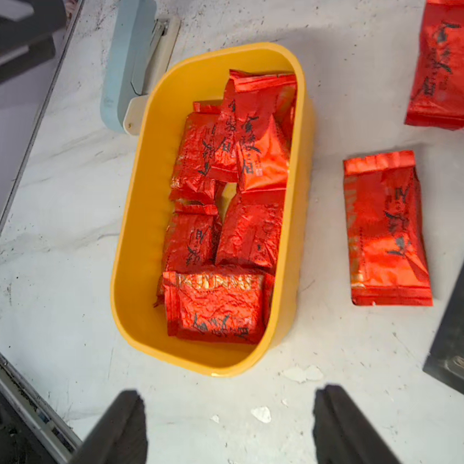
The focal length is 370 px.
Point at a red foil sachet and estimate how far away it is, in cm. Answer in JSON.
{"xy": [213, 298], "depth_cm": 30.4}
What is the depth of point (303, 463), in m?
0.276
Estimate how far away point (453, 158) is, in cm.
27.2
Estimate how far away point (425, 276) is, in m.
0.253
